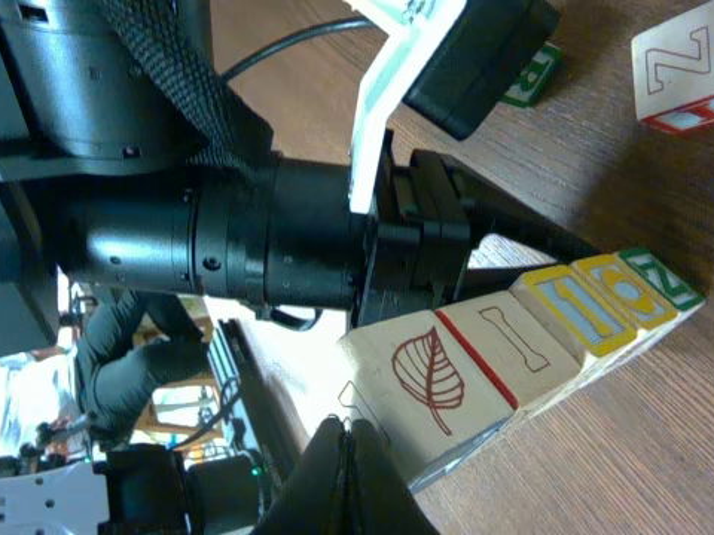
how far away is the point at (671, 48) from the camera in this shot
Somewhere near 16.1 centimeters.
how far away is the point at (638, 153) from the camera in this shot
Somewhere near 19.8 centimeters.
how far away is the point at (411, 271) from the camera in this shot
Somewhere near 14.3 centimeters.
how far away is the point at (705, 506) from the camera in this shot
Somewhere near 17.8 centimeters.
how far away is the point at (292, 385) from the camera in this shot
Somewhere near 44.7 centimeters.
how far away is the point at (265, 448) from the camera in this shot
Somewhere near 44.5 centimeters.
